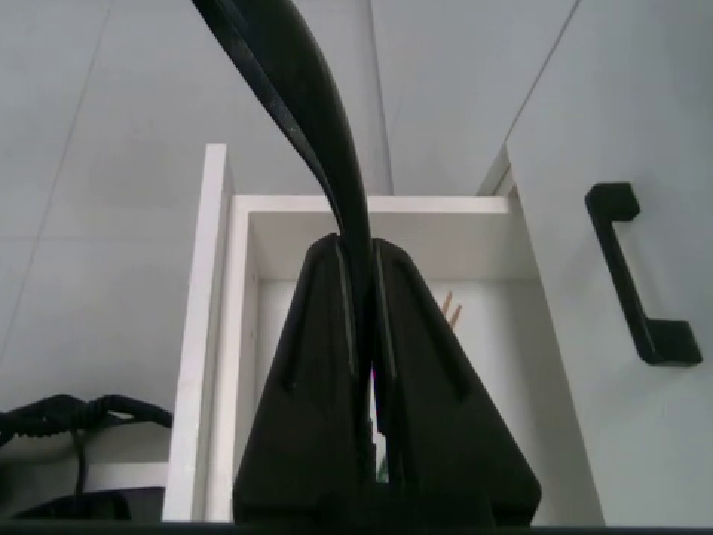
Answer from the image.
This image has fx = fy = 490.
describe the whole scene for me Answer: The camera looks down past a black two-fingered gripper with a long, curved black object between its fingers. Below it is an open white drawer with a couple of thin brownish sticks and some partly hidden items inside. A white panel with a black handle is on the right, pale floor is at the upper left, and black cables are at the lower left.
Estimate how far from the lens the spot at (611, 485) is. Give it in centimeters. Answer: 25.2 cm
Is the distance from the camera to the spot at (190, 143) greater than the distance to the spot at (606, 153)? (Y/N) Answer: Y
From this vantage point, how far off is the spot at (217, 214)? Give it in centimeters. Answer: 38.8 cm
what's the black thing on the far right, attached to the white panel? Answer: a pull handle
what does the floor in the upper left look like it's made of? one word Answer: tile
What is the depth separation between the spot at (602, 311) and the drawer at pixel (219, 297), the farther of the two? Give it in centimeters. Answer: 12.5 cm
